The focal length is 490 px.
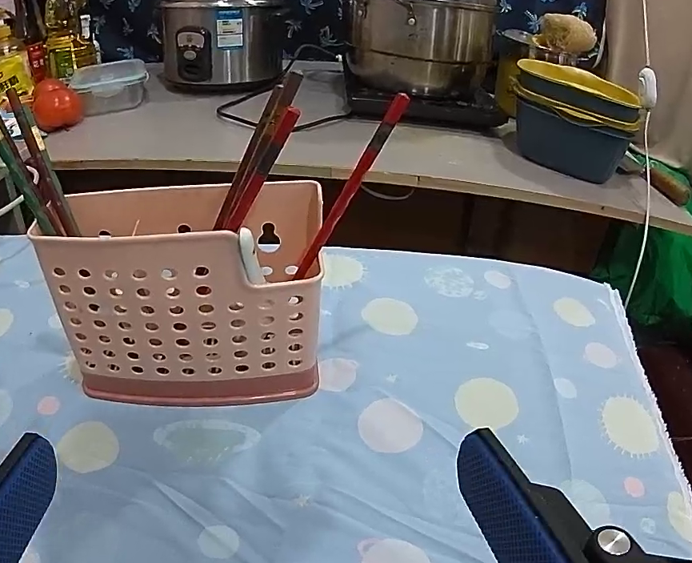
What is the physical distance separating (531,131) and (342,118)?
315 mm

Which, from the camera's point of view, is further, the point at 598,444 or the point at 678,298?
the point at 678,298

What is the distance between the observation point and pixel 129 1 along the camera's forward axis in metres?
1.03

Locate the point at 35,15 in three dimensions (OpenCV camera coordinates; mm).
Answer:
(-651, -606, 822)

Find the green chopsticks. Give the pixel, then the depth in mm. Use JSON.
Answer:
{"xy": [13, 162], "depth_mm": 254}

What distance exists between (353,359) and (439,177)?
1.124ft

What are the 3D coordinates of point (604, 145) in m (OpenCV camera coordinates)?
(0.399, -0.204, 0.662)

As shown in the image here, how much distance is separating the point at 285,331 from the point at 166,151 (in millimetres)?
448

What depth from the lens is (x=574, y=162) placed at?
701 millimetres

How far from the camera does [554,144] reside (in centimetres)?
70.0

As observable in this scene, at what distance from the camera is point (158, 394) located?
1.133 feet

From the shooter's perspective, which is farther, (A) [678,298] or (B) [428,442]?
(A) [678,298]

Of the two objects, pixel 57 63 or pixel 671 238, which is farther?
pixel 57 63

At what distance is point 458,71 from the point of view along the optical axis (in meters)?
0.78

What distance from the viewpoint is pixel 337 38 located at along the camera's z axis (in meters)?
1.12

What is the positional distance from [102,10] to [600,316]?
1286 millimetres

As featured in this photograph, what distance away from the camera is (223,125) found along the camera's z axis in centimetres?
75.0

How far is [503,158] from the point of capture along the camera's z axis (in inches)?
29.26
